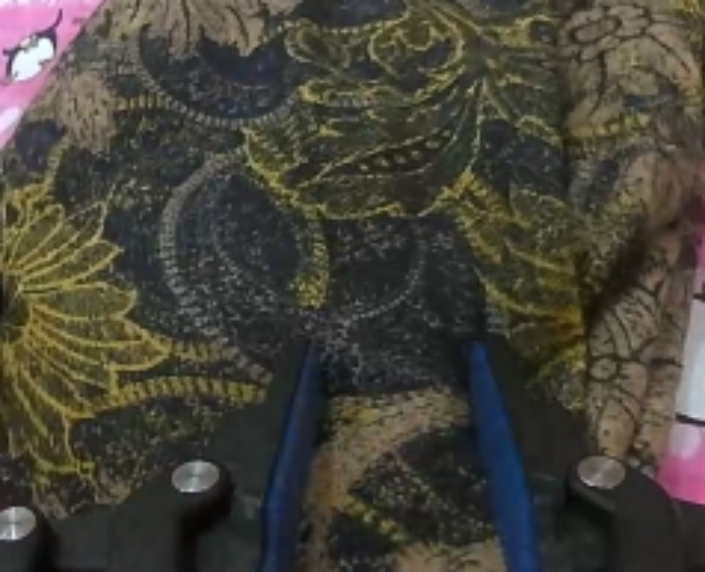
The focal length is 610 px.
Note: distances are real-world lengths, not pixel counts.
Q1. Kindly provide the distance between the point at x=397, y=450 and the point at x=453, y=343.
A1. 0.025 m

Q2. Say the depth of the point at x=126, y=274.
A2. 0.134 m

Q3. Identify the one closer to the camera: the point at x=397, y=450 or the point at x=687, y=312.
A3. The point at x=397, y=450

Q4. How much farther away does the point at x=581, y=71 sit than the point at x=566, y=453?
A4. 0.066 m

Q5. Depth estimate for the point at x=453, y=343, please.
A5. 0.114 m

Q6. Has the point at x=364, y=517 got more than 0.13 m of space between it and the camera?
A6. No

